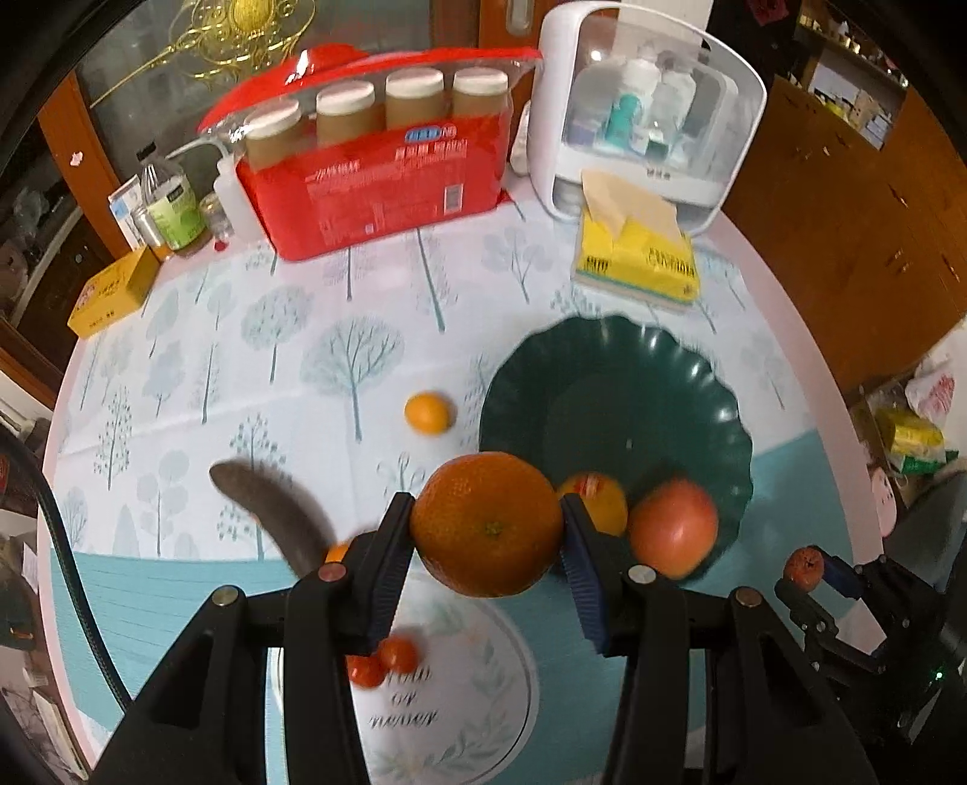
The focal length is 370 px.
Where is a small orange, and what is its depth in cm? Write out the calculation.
Pixel: (428, 410)
Endpoints: (404, 413), (451, 413)
Span in the image = 451 - 404 = 47 px
Actual span ~ 3.5 cm
Depth = focal length * actual span / span in the image = 370 * 3.5 / 47 = 27.6 cm
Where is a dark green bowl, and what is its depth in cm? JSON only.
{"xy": [609, 396], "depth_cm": 30.7}
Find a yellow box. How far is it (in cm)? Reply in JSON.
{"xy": [650, 262], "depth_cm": 32.2}
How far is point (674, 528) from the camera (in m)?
0.20
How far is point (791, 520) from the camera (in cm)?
26.4
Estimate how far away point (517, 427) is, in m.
0.28
